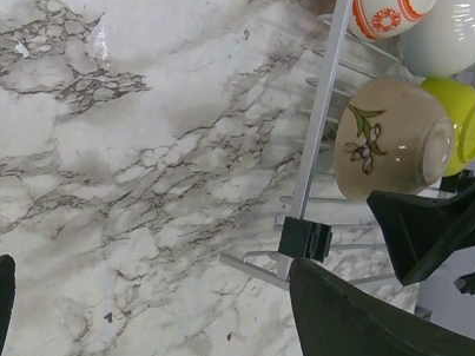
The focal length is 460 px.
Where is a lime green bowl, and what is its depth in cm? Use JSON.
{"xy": [463, 103], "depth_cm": 45.2}
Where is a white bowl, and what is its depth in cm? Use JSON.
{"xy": [470, 20], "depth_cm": 39.7}
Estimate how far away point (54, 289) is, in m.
0.311
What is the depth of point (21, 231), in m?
0.286
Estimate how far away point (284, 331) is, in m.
0.516
